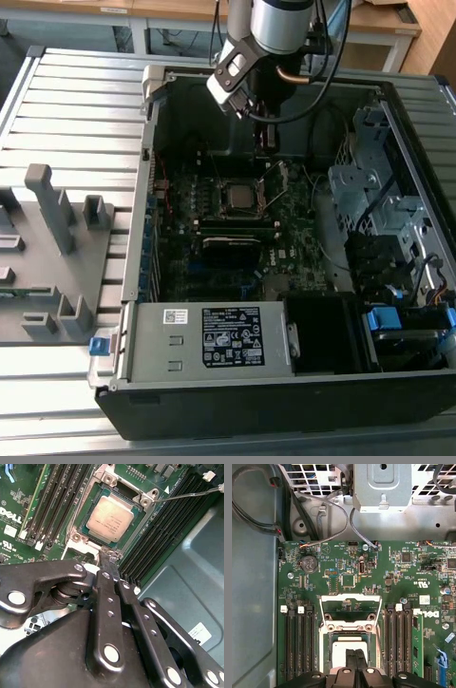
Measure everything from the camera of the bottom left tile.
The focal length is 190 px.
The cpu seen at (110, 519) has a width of 4.3 cm.
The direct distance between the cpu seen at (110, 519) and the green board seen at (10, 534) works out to 11.8 cm.
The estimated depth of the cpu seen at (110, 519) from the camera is 20.1 cm.
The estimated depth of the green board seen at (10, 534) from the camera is 21.9 cm.
